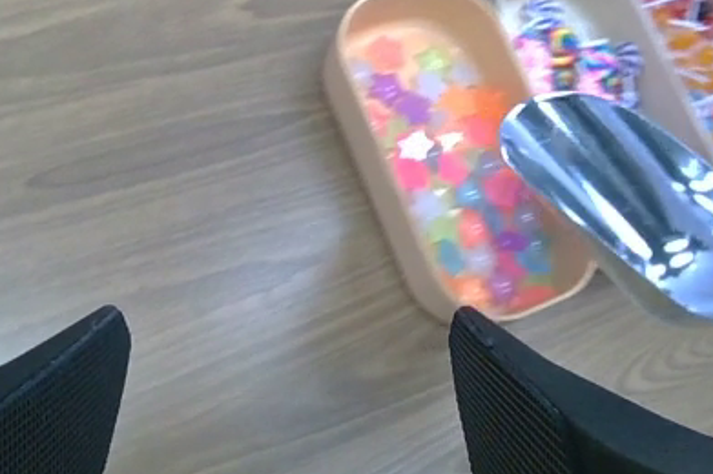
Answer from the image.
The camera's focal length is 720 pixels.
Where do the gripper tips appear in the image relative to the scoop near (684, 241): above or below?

Below.

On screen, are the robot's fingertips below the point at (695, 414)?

No.

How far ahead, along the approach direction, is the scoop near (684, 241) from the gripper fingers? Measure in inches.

3.5 in.

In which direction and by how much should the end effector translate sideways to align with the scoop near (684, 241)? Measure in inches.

5.8 in right.

